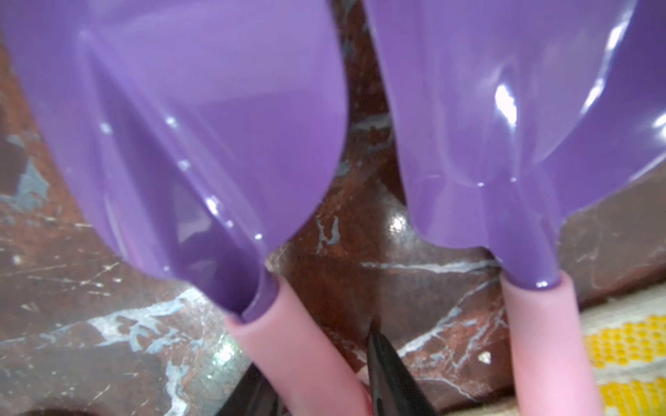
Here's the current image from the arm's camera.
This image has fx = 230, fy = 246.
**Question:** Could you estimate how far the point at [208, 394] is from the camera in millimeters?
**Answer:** The distance between the lens and the point at [208, 394] is 110 millimetres.

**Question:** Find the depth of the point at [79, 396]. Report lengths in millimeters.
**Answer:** The z-distance from the camera to the point at [79, 396] is 110 millimetres.

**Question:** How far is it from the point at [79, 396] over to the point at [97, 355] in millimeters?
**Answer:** As the crow flies, the point at [79, 396] to the point at [97, 355] is 32 millimetres.

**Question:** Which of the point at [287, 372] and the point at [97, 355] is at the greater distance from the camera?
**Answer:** When the point at [287, 372] and the point at [97, 355] are compared by camera distance, the farther is the point at [97, 355].

